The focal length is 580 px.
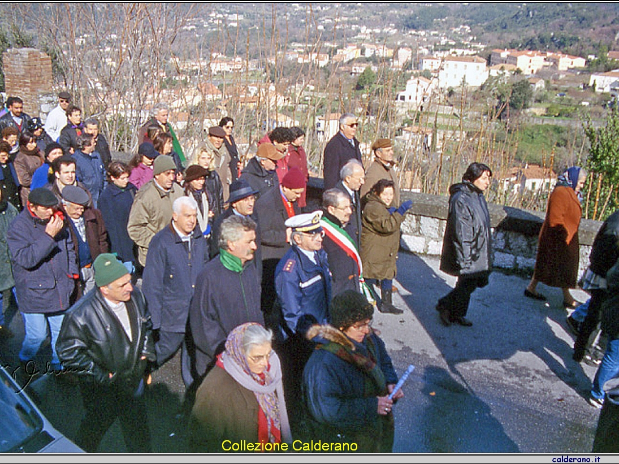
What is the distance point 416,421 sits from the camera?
425cm

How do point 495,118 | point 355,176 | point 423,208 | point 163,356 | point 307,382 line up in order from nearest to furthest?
1. point 307,382
2. point 163,356
3. point 355,176
4. point 423,208
5. point 495,118

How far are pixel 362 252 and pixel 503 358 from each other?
1566 mm

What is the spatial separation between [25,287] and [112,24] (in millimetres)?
9756

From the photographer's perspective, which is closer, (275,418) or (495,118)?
(275,418)

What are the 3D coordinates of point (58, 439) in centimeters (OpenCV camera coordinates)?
(-136, 112, 310)

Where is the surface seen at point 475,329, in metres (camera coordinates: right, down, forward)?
(1.58, 0.93, 5.58)

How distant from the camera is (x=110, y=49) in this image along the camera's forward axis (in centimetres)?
1248

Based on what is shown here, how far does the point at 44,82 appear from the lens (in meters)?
11.9

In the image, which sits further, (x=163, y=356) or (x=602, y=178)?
(x=602, y=178)

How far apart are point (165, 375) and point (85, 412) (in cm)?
116

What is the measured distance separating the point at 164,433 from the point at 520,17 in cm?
2116

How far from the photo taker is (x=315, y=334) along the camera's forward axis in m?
3.04

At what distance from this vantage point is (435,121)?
8.54 m

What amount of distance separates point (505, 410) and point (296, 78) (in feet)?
22.6

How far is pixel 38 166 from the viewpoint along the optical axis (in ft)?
21.6

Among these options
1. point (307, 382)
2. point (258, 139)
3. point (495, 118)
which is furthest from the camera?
point (258, 139)

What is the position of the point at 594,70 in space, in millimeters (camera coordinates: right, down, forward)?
(11298, -6405, 23395)

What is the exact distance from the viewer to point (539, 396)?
4567 mm

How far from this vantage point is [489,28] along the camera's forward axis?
1997 centimetres

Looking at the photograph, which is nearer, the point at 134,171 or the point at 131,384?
the point at 131,384

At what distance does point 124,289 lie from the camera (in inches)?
132

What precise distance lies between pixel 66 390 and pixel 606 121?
10778 millimetres
